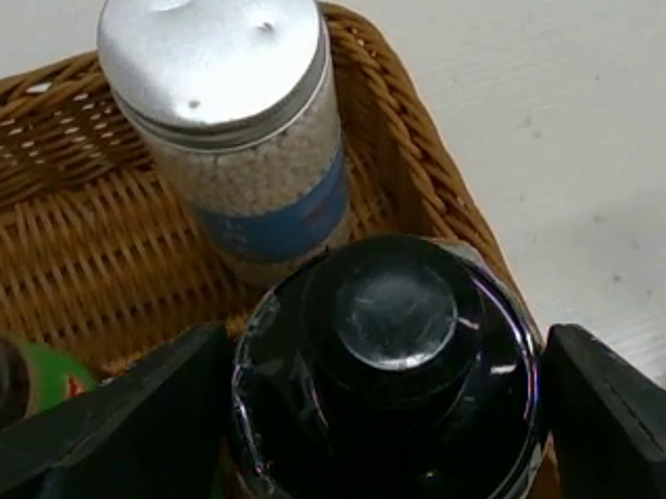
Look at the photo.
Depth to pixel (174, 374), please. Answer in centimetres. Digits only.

10.6

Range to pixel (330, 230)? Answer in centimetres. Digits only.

30.3

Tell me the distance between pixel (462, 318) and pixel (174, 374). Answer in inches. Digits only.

1.5

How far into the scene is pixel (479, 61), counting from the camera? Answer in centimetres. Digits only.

39.5

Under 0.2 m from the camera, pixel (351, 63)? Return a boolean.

false

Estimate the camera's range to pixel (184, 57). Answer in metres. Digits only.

0.210

